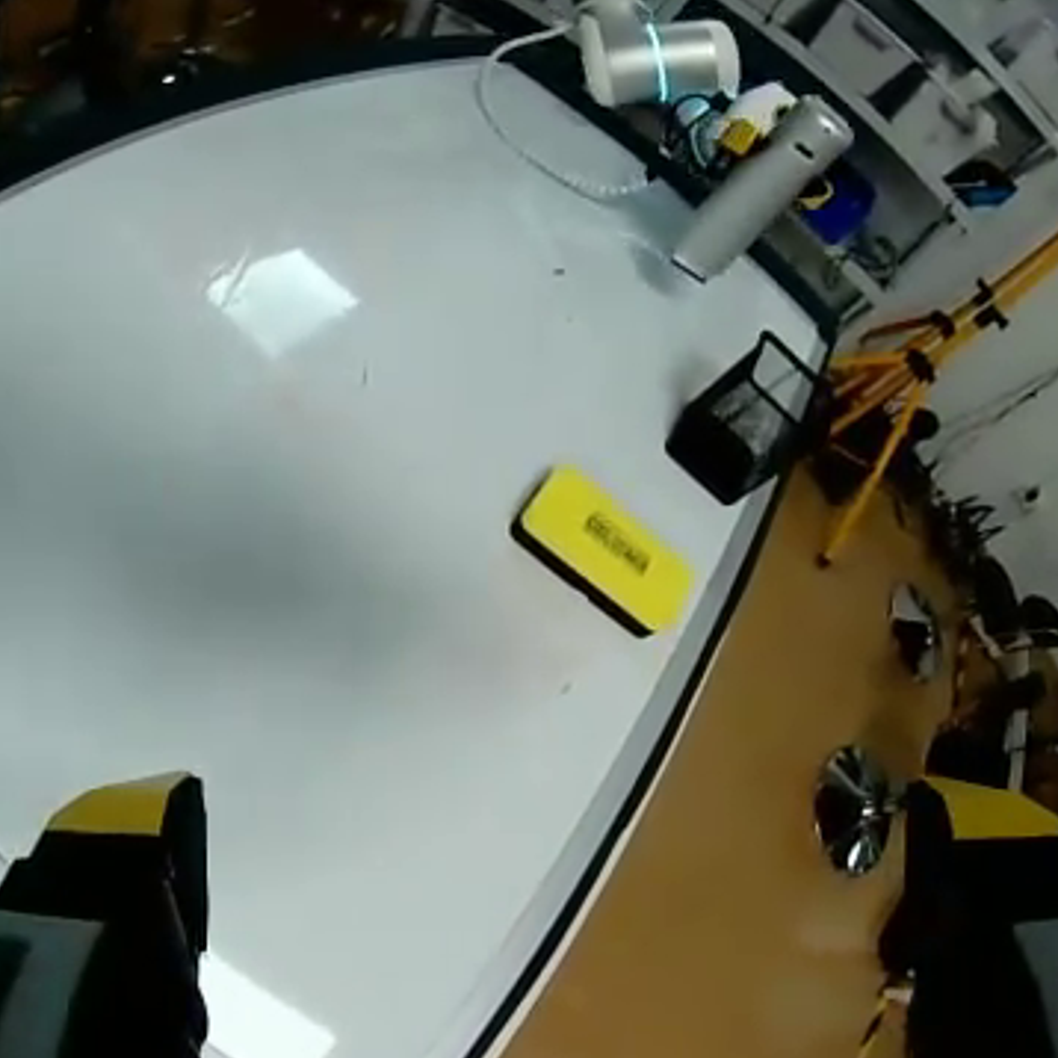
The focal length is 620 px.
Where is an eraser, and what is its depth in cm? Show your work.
Pixel: (604, 548)
Opposite edges: (531, 490), (682, 614)
Span in pixels = sqrt((682 - 531)^2 + (614 - 490)^2) = 195 px
True span ≈ 11.6 cm
Distance = focal length * true span / span in pixels = 620 * 11.6 / 195 = 36.9 cm
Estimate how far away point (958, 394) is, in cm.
220.1
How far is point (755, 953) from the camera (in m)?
1.14
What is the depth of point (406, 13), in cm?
166.4
